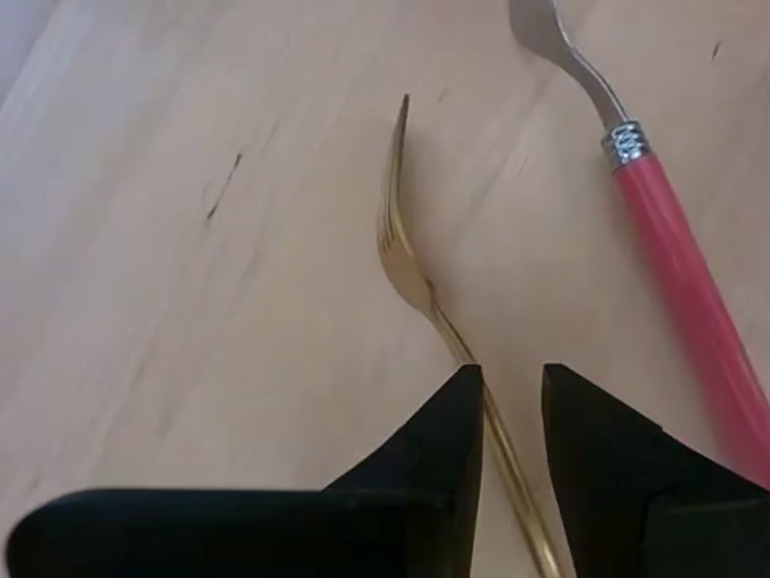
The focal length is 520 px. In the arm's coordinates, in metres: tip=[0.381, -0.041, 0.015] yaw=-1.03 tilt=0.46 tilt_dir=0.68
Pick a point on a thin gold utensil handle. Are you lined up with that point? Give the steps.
Thin gold utensil handle: at (526, 511)
Going straight down, the gripper lands at: (508, 379)
Gap right in the image ≈ 0.005 m
Gap up in the image ≈ -0.032 m
Image right, in the arm's axes = (cos(yaw), sin(yaw)) = (cos(-1.03), sin(-1.03)) = (0.515, -0.857)
Image up, in the arm's axes = (-sin(yaw), cos(yaw)) = (0.857, 0.515)
Move = gap right × image right + gap up × image up = 0.005 × (0.515, -0.857) + (-0.032) × (0.857, 0.515) = (-0.025, -0.021) m
Goal = tip + move = (0.381, -0.041) + (-0.025, -0.021) = (0.356, -0.062) m
Length of the move = √((-0.025)² + (-0.021)²) = 0.033 m
Lined up (within 0.02 m)? 0.033 ≥ 0.02, so no
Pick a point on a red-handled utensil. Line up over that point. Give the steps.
Red-handled utensil: at (754, 447)
Going straight down, the gripper lands at: (508, 379)
Gap right in the image ≈ 0.055 m
Gap up in the image ≈ -0.014 m
Image right, in the arm's axes = (cos(yaw), sin(yaw)) = (cos(-1.03), sin(-1.03)) = (0.515, -0.857)
Image up, in the arm's axes = (-sin(yaw), cos(yaw)) = (0.857, 0.515)
Move = gap right × image right + gap up × image up = 0.055 × (0.515, -0.857) + (-0.014) × (0.857, 0.515) = (0.016, -0.054) m
Goal = tip + move = (0.381, -0.041) + (0.016, -0.054) = (0.397, -0.095) m
Length of the move = √(0.016² + (-0.054)²) = 0.056 m
Already lined up (within 0.02 m)? 0.056 ≥ 0.02, so no
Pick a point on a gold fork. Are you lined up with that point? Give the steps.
Gold fork: at (413, 283)
Going straight down, the gripper lands at: (508, 379)
Gap right in the image ≈ -0.024 m
Gap up in the image ≈ 0.025 m
Image right, in the arm's axes = (cos(yaw), sin(yaw)) = (cos(-1.03), sin(-1.03)) = (0.515, -0.857)
Image up, in the arm's axes = (-sin(yaw), cos(yaw)) = (0.857, 0.515)
Move = gap right × image right + gap up × image up = -0.024 × (0.515, -0.857) + 0.025 × (0.857, 0.515) = (0.009, 0.033) m
Goal = tip + move = (0.381, -0.041) + (0.009, 0.033) = (0.390, -0.008) m
Length of the move = √(0.009² + 0.033²) = 0.034 m
Lined up (within 0.02 m)? 0.034 ≥ 0.02, so no
